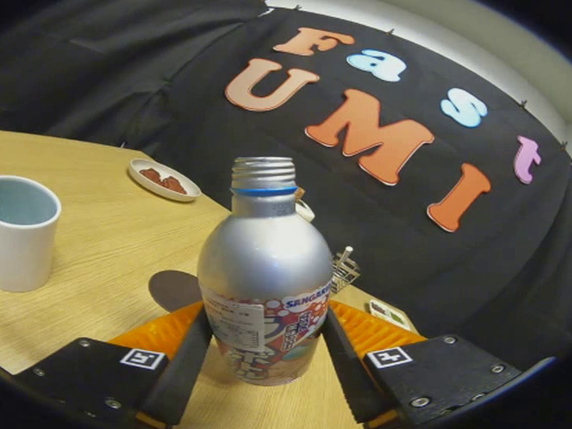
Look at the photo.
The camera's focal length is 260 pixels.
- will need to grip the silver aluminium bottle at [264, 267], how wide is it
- Approximately 6 centimetres.
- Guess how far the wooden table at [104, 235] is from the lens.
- Approximately 31 centimetres.
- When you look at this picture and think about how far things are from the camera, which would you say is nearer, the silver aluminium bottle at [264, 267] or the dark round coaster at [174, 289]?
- The silver aluminium bottle.
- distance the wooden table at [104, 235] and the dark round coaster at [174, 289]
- Approximately 13 centimetres.
